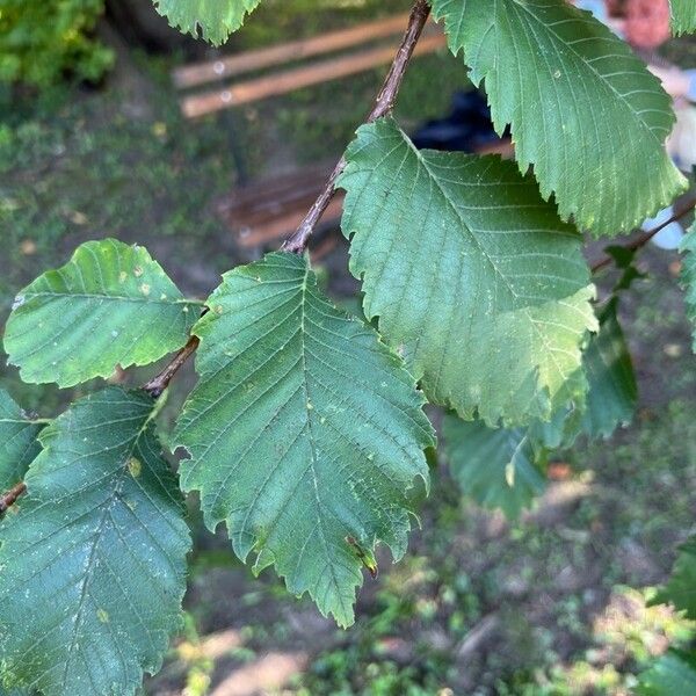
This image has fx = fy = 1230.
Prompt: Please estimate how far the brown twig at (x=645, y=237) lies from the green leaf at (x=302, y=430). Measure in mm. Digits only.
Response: 146

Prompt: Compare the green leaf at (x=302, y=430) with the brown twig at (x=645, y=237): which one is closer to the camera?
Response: green leaf

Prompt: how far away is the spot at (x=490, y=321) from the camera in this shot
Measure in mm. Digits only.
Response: 370

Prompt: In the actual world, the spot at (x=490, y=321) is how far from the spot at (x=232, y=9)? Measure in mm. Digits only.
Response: 118

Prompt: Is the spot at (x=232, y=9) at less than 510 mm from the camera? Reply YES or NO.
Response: YES

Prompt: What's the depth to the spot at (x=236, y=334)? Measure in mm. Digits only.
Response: 360

